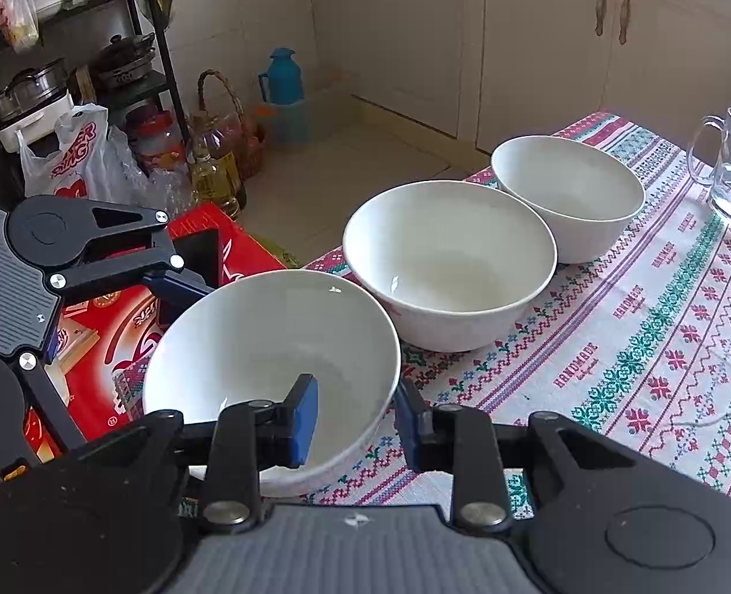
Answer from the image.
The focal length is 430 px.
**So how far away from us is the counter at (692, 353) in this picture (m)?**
I'd say 0.214 meters.

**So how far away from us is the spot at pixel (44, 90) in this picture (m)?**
I'd say 0.809 meters.

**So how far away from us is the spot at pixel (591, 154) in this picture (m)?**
I'd say 0.285 meters.

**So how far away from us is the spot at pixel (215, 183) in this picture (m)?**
I'd say 1.064 meters.

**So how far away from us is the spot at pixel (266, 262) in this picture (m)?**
I'd say 0.502 meters.

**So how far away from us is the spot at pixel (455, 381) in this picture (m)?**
I'd say 0.221 meters.

